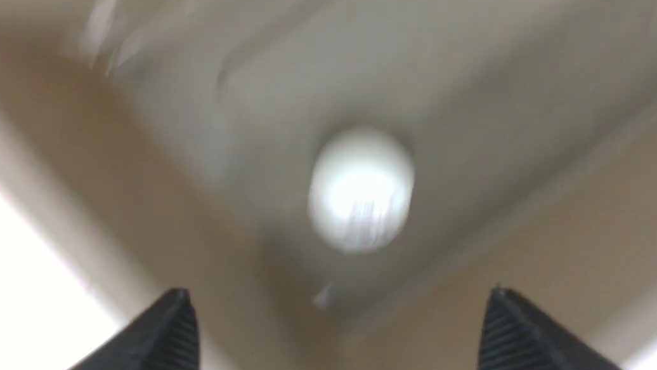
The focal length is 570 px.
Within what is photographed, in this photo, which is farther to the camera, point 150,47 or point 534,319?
point 150,47

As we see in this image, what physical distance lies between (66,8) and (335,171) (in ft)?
0.344

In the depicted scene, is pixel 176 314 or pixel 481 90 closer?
pixel 176 314

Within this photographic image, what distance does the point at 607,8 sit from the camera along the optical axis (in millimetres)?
244

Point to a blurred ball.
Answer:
[361, 189]

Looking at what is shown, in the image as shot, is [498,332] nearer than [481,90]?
Yes

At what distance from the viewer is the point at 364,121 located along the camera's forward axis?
9.26 inches

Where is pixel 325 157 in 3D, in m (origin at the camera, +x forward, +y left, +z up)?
(0.229, 0.001, 0.011)

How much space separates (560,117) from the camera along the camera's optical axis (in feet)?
0.790

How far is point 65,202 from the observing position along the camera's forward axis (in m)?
0.152

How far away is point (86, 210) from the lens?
156 millimetres

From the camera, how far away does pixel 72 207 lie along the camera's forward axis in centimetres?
15.3

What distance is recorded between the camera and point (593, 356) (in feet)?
0.290

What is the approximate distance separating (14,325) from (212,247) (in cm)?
10.1

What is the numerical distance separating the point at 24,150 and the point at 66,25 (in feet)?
0.187

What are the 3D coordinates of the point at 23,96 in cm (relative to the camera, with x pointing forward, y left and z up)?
(16.6, 8.8, 2.5)

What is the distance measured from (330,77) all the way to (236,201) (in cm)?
6.4

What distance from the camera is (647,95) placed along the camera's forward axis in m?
0.244
